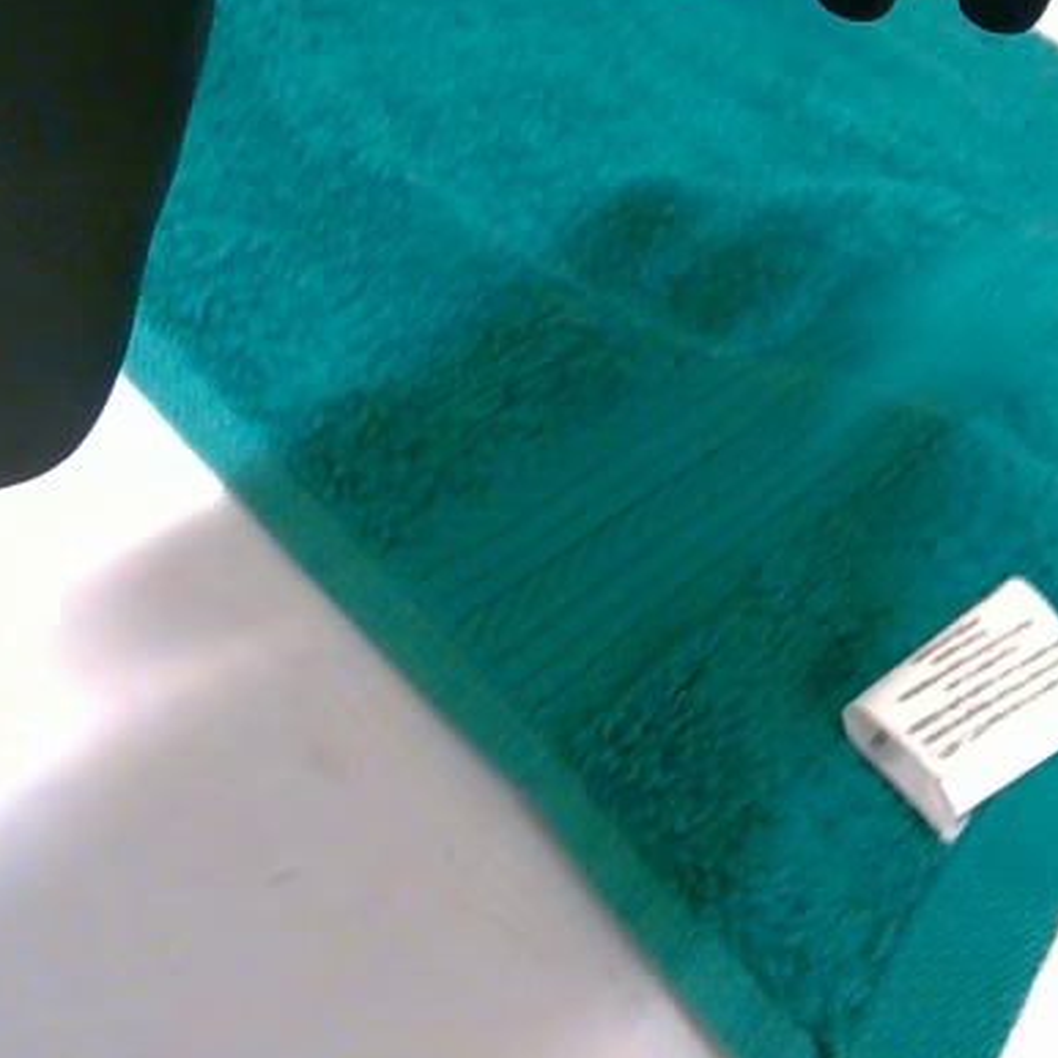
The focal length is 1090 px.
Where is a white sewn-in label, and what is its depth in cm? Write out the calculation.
Position in the image: (982, 700)
Endpoints: (929, 642), (1029, 769)
Size in the image = √((1029 - 929)² + (769 - 642)²) = 162 px
Physical size ≈ 2.3 cm
Depth = focal length × physical size / size in the image = 1090 × 2.3 / 162 = 15.5 cm
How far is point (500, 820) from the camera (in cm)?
13.8
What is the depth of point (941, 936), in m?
0.15
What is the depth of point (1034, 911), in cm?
15.8
